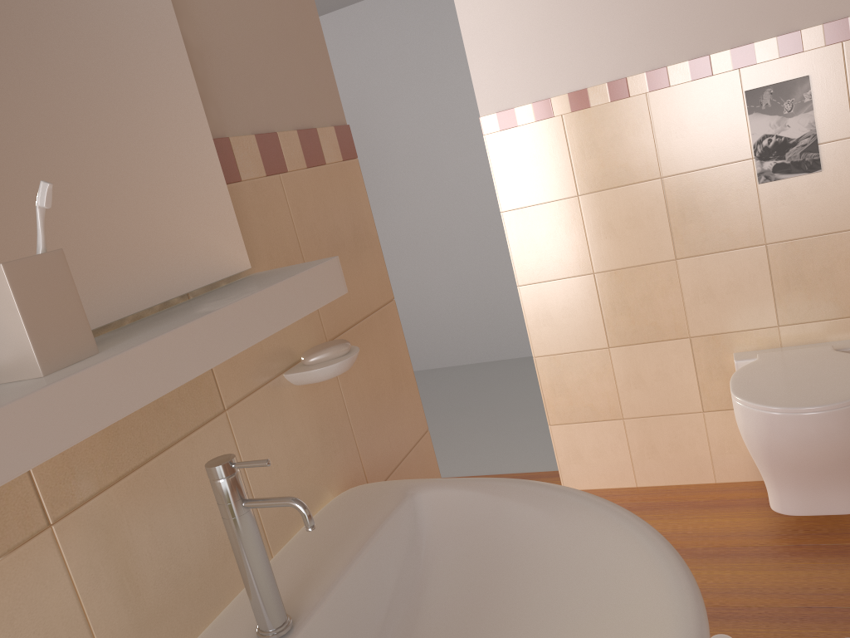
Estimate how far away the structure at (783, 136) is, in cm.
216.6
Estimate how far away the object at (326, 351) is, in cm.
105.9
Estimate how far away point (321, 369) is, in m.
1.05
